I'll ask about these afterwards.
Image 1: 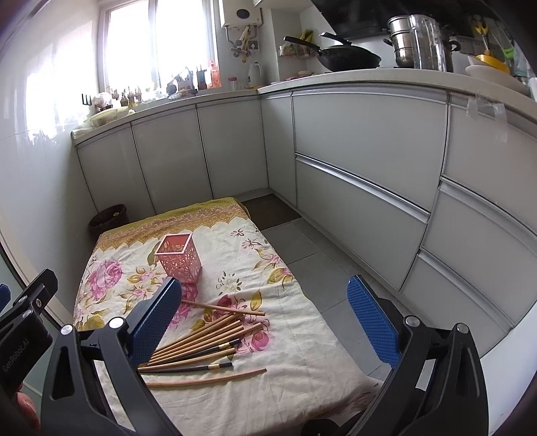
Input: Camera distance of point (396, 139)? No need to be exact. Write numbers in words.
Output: forty-six centimetres
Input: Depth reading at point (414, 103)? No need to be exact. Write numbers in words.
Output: thirty-six centimetres
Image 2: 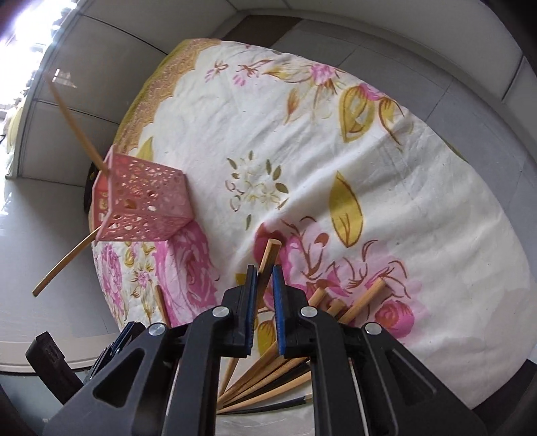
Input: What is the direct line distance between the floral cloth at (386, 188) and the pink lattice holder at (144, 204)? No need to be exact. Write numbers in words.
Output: twenty centimetres
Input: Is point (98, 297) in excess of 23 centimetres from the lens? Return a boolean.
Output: true
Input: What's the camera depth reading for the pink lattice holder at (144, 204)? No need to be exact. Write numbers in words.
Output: seventeen centimetres
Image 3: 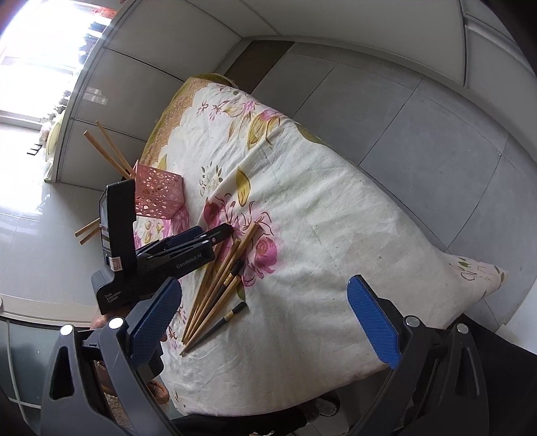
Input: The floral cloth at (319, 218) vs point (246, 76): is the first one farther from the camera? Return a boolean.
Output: false
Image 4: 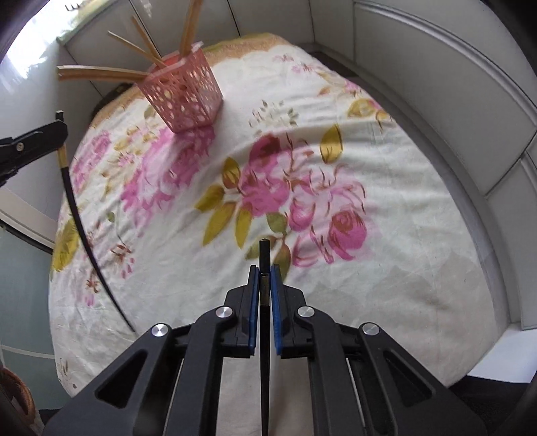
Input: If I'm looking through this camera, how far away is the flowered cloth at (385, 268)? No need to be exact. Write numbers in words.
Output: thirteen centimetres
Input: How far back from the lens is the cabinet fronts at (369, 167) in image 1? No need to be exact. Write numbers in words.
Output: sixty centimetres
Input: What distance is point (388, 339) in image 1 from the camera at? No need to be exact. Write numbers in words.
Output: six centimetres
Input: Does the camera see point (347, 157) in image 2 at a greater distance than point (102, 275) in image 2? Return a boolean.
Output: false
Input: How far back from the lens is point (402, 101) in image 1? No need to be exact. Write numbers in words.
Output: thirty-nine centimetres
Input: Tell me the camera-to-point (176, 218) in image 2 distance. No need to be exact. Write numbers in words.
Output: twenty centimetres
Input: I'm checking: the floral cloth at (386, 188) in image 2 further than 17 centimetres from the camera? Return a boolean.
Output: false
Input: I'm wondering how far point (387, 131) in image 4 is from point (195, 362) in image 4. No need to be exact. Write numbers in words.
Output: twenty-four centimetres
